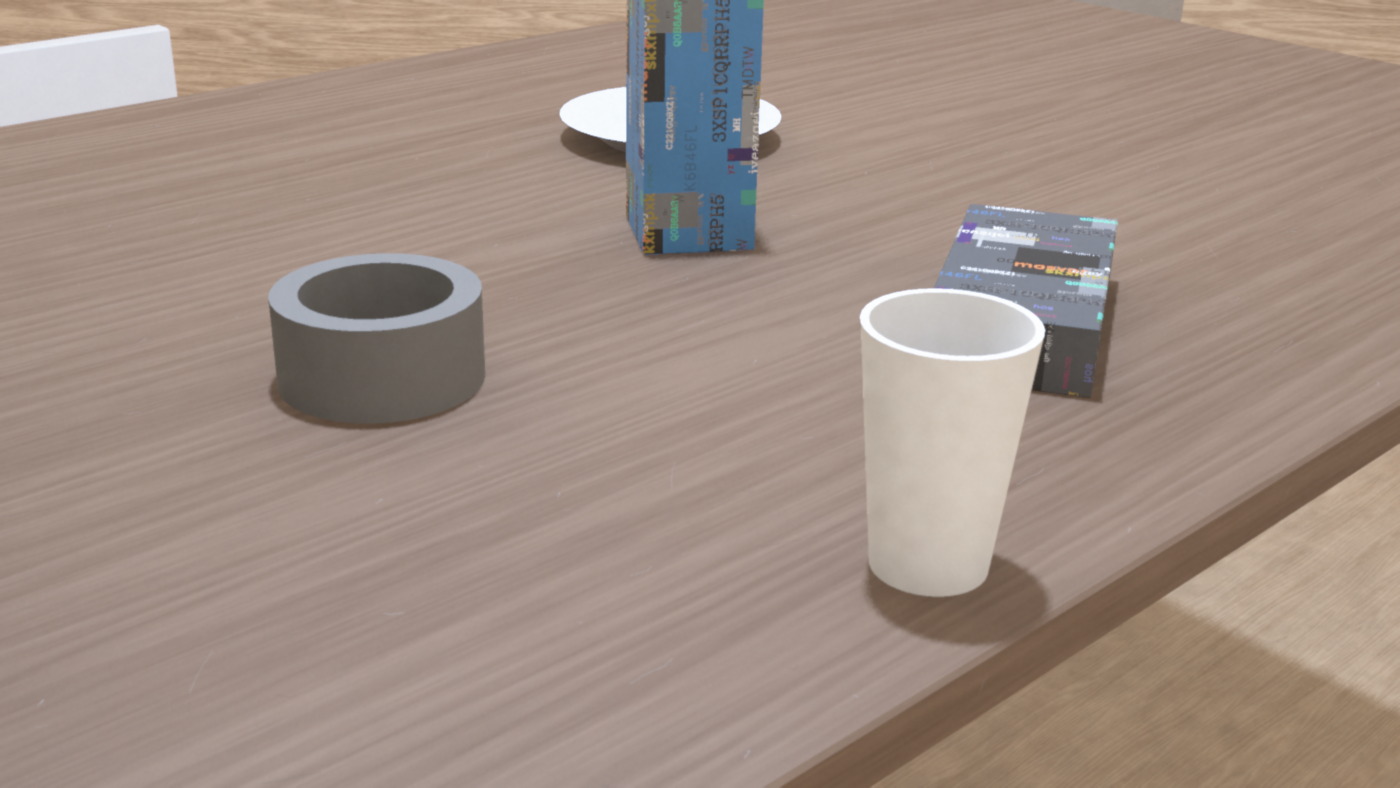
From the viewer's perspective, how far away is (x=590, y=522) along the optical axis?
26.33 inches

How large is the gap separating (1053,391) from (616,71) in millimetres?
696

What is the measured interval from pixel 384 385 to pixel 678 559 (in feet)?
0.610

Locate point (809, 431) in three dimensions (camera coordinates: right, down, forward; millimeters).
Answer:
(52, 18, 751)

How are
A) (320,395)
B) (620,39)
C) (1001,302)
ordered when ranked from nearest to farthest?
(1001,302) < (320,395) < (620,39)

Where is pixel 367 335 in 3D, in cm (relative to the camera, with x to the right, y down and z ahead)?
(-15.5, -2.7, 72.9)

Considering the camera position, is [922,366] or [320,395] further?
[320,395]

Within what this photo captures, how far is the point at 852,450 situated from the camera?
28.91 inches

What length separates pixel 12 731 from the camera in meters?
0.533

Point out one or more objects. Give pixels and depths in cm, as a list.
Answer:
- cup (942, 431): 58.3 cm
- box (1041, 281): 83.1 cm

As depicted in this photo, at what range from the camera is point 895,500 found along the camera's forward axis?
607 mm

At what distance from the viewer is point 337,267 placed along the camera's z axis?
0.801 metres

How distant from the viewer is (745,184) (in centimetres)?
95.6

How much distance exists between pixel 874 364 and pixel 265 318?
1.344 ft

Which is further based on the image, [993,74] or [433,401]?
[993,74]

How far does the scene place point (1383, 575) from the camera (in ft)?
7.619

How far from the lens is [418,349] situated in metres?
0.741

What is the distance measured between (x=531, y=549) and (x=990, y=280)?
314 millimetres
